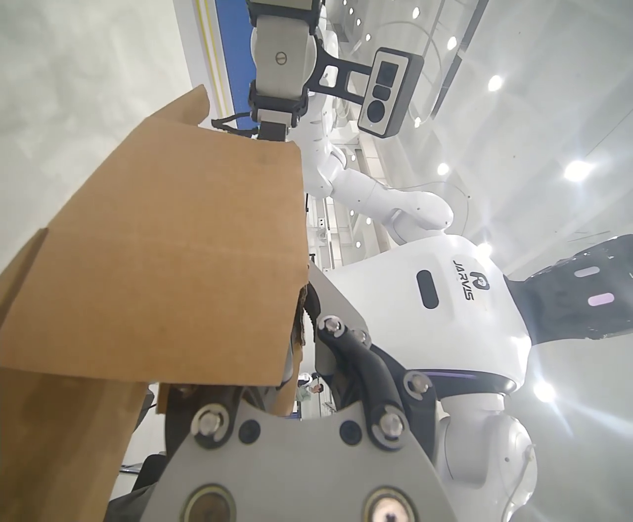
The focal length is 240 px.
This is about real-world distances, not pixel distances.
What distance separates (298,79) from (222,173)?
15.0cm

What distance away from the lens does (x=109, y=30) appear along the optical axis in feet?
0.808

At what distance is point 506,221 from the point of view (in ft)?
12.931

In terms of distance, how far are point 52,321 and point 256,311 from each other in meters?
0.050

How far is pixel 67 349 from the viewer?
0.174 feet

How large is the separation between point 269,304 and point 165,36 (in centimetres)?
57.6

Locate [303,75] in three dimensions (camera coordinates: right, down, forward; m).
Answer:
(0.001, -0.150, 0.181)

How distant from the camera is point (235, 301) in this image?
64mm

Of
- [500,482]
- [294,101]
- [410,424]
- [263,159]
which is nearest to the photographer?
[410,424]

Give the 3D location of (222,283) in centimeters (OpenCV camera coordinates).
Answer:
(-2.2, 0.5, 6.4)

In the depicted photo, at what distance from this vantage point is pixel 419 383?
0.232 ft

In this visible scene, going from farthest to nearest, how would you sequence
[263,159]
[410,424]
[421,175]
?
[421,175] > [263,159] > [410,424]

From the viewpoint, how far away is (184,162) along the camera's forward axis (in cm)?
8.6

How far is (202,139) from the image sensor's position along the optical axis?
0.098m

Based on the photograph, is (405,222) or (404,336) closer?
(404,336)

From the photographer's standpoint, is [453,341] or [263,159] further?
[453,341]

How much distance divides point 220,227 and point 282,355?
42 mm

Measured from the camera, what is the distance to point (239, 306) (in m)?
0.063

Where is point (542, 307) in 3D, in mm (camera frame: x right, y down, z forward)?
(443, 76, 409)

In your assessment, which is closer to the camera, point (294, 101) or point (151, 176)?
point (151, 176)

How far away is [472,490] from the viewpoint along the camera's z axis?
27.5cm

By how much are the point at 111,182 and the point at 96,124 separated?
0.274 metres

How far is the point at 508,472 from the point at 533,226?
4848 mm
